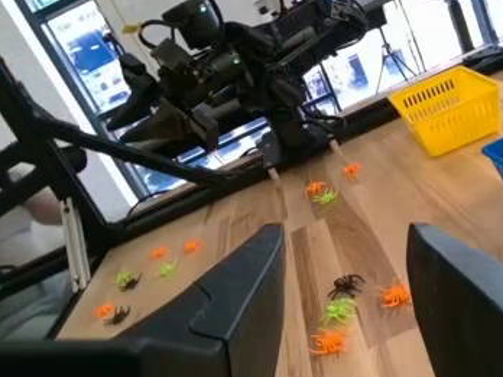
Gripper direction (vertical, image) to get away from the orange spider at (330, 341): up.
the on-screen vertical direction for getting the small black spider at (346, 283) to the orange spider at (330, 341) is down
